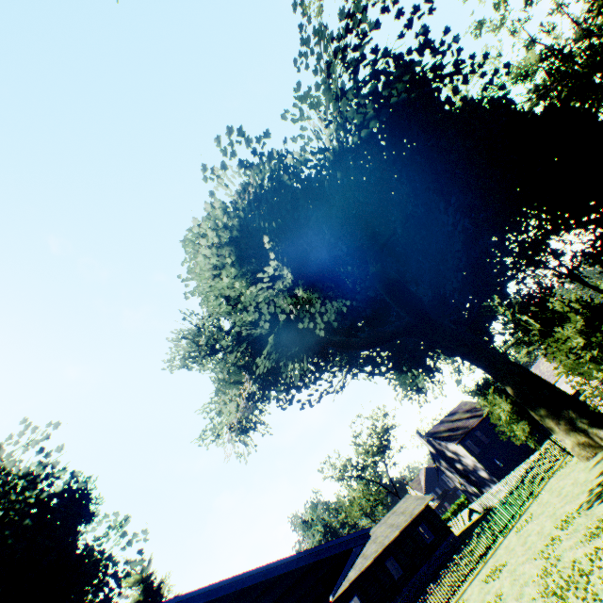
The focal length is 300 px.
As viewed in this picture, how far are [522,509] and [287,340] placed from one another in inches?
854

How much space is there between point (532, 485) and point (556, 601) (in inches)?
676

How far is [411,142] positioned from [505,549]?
83.1 feet

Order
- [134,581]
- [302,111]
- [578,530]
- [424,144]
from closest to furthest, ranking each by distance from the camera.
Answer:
[578,530], [302,111], [424,144], [134,581]

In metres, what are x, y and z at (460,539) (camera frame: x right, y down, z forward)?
(18.38, 27.54, 34.91)

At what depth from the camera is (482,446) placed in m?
44.6

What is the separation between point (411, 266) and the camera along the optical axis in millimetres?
22203

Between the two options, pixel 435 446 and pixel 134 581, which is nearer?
pixel 134 581

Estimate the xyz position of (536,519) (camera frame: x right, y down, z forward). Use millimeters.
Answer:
(13913, 12909, 17844)

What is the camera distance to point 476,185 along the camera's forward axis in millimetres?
17672

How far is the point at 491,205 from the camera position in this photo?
19.7 m

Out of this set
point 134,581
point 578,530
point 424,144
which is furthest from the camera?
point 134,581

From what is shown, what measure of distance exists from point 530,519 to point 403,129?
24314 millimetres

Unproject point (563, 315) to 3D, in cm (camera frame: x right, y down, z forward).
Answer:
(987, 51, 1134)

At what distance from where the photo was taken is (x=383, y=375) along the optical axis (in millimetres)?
28625

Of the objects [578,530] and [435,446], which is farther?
[435,446]

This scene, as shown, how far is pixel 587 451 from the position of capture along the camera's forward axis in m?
18.3

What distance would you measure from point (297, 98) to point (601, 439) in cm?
2632

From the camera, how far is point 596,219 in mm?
22453

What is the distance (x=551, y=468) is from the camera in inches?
979

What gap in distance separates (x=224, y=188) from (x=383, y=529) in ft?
133

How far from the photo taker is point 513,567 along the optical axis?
15.0 meters

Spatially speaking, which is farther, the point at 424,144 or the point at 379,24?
the point at 424,144
